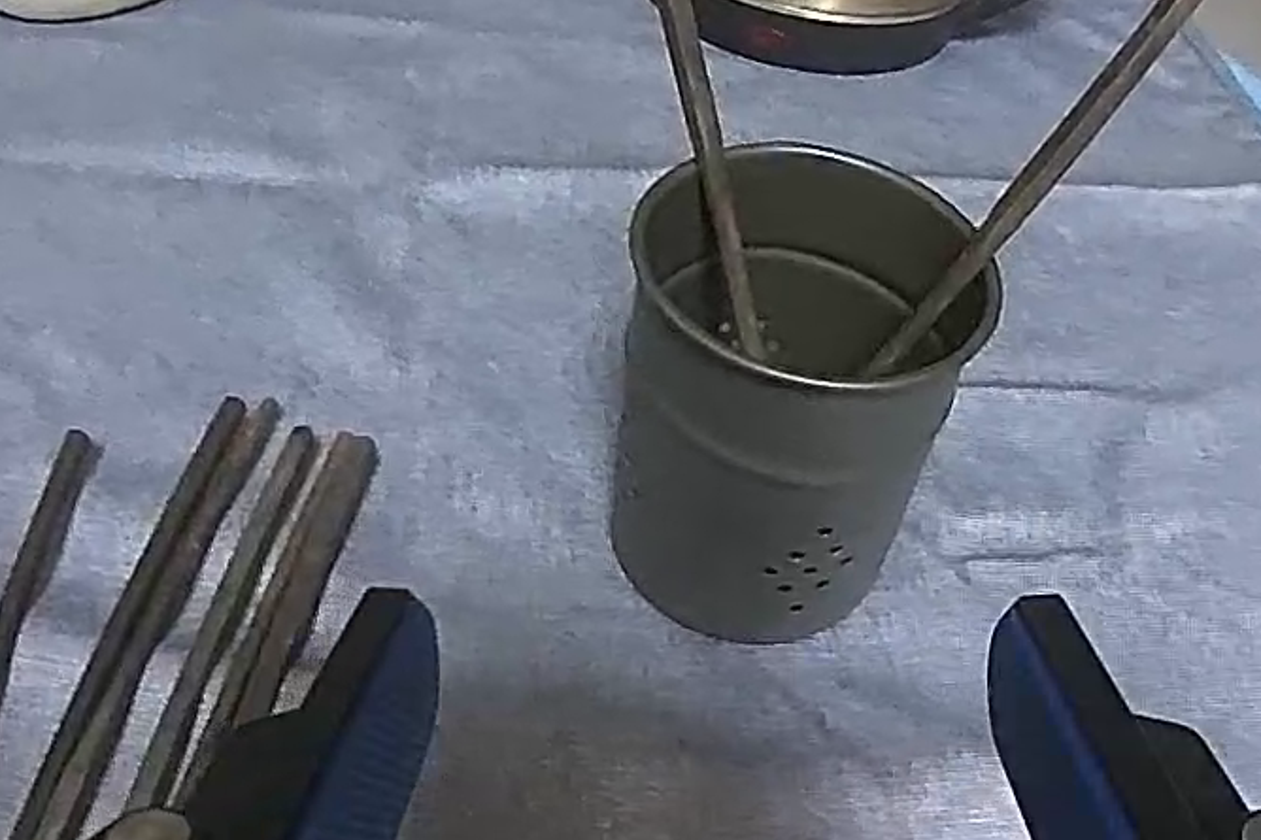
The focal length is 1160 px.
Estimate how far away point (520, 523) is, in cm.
29.8
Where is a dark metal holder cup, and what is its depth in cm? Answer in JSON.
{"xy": [761, 486], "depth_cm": 23.9}
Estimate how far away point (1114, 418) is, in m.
0.355
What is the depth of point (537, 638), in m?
0.272
